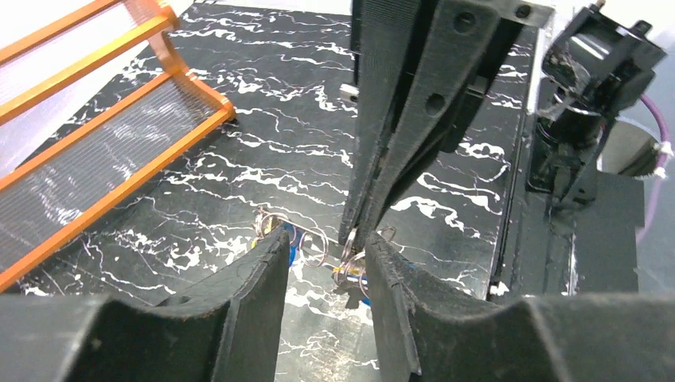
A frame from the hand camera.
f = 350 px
Query: Compute the depth of the spot at column 60, row 234 in camera coordinates. (in mm)
Result: 425
Query: Distance between the spot at column 39, row 360 and the spot at column 624, row 248 please
(in mm)
Result: 450
Query: what is distance between the spot at column 380, row 307 and the spot at column 140, row 156
(in mm)
Result: 514
Query: Let me know the depth of the spot at column 380, row 307. (in mm)
Result: 97
